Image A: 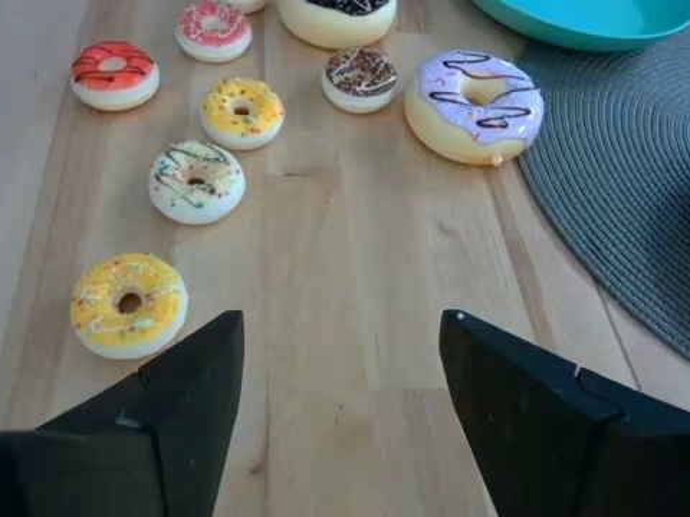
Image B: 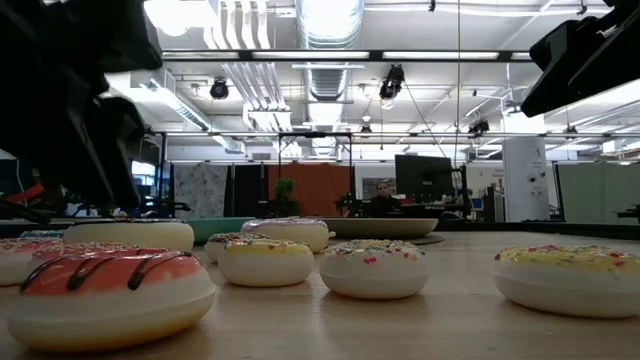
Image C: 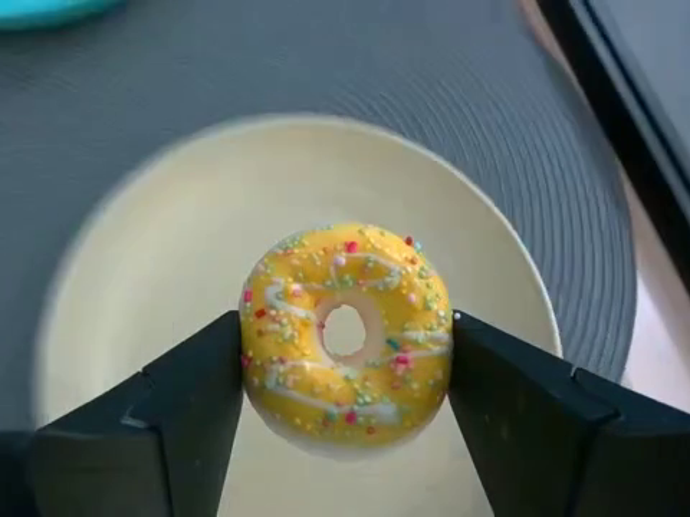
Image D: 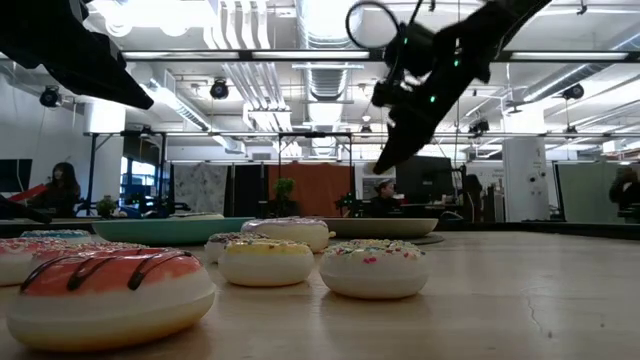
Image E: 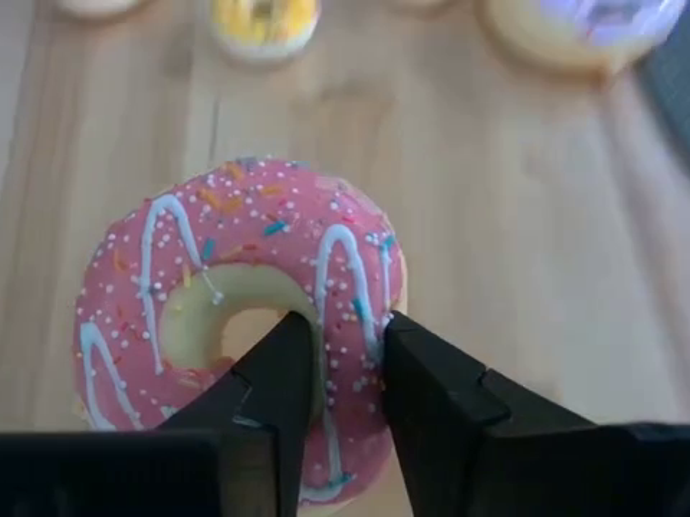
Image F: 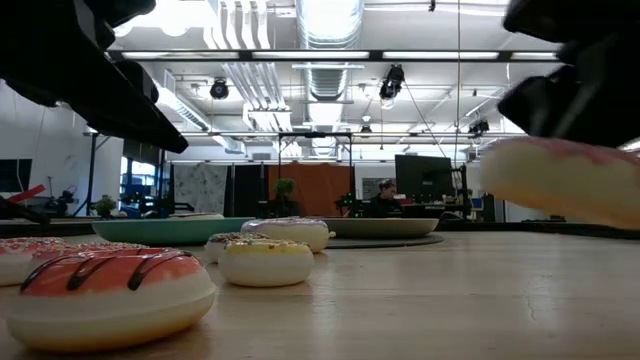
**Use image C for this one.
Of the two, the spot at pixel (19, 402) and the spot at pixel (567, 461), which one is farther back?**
spot at pixel (19, 402)

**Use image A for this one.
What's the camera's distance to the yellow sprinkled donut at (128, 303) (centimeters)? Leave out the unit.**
20.3

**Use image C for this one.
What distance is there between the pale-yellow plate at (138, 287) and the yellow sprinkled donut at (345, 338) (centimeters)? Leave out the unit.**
9.0

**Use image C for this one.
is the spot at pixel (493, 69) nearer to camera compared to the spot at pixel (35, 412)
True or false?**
false

